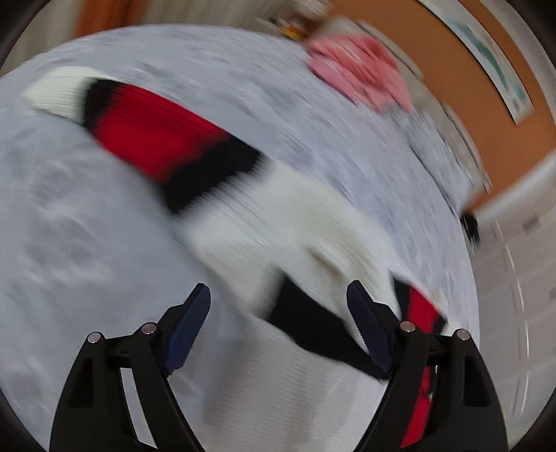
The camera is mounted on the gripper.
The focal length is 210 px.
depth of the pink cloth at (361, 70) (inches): 32.9
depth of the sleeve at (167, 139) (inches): 5.9
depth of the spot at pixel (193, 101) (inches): 9.0
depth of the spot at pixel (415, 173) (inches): 28.4
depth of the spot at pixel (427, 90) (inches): 41.0
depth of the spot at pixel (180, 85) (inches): 9.1
